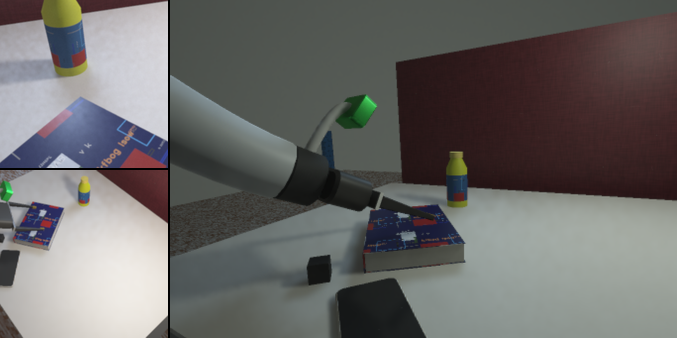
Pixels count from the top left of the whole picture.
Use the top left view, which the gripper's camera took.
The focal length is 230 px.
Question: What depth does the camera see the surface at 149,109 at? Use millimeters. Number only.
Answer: 276

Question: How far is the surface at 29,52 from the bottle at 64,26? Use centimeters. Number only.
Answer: 13.3

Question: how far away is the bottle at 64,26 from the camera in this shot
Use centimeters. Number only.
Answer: 29.7

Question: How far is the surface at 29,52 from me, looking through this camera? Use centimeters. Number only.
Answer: 41.1

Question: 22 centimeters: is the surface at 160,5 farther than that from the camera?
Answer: yes

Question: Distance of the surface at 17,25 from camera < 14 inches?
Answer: no

